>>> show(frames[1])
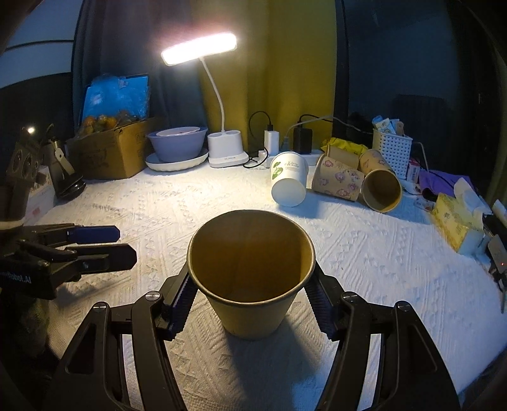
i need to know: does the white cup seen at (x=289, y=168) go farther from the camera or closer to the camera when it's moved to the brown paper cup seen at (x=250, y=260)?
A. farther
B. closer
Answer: B.
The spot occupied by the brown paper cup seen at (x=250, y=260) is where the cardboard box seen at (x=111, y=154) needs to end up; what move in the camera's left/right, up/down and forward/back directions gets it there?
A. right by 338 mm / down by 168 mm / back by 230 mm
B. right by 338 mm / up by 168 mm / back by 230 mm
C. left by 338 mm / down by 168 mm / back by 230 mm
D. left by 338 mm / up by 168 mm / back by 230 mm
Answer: A.
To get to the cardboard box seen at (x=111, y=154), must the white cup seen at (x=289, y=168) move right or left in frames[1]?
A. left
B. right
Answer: A.
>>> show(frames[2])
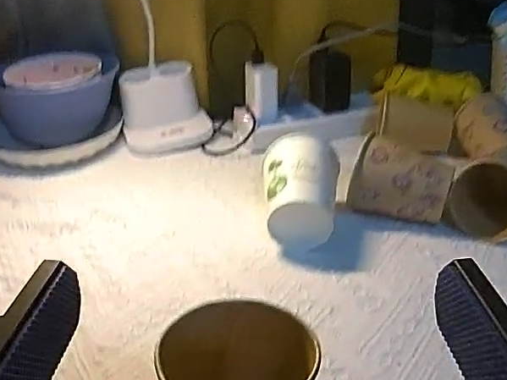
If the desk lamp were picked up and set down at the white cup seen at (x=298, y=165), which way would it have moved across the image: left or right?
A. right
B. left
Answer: A.
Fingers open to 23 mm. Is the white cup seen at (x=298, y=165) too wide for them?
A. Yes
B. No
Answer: A.
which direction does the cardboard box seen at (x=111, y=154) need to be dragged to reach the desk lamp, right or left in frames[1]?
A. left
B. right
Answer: B.
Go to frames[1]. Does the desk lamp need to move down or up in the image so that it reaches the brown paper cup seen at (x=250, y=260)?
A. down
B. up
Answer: A.
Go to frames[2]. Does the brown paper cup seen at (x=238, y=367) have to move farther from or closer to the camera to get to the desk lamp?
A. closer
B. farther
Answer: B.
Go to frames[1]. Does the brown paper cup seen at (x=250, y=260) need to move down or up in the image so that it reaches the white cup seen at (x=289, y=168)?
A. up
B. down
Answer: A.
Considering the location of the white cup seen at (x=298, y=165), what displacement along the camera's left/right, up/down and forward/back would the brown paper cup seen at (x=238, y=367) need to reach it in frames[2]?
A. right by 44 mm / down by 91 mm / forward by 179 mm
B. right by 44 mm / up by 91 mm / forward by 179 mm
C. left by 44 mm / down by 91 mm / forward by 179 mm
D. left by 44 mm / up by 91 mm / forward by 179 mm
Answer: B.
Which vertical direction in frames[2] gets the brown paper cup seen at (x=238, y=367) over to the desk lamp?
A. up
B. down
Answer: A.
